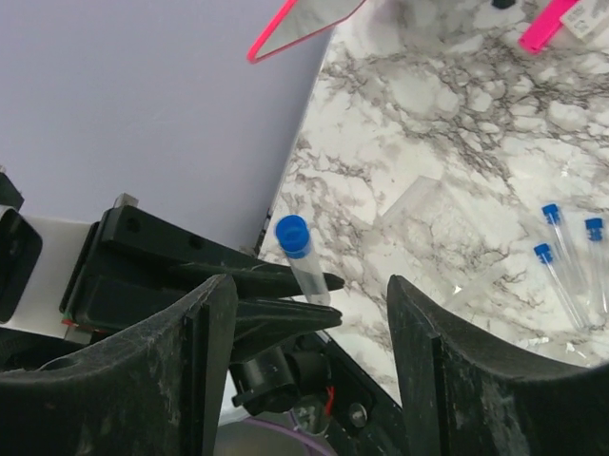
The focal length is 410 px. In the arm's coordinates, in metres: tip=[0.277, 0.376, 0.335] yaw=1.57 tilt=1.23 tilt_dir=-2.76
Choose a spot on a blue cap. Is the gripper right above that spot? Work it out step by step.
Blue cap: pixel (290, 228)
Going straight down, the gripper lands at: (585, 295)
Error right in the picture: about -0.009 m
Error up in the picture: about 0.021 m
Picture right, in the arm's axes = (cos(yaw), sin(yaw)) = (cos(1.57), sin(1.57)) = (0.001, 1.000)
Picture up, in the arm's axes = (-sin(yaw), cos(yaw)) = (-1.000, 0.001)
Move = error right * picture right + error up * picture up = -0.009 * (0.001, 1.000) + 0.021 * (-1.000, 0.001) = (-0.021, -0.009) m
New position = tip + move = (0.277, 0.376) + (-0.021, -0.009) = (0.256, 0.367) m
Length of the move = sqrt((-0.021)^2 + (-0.009)^2) = 0.023 m
Lined up (within 0.02 m)? 0.023 >= 0.02, so no
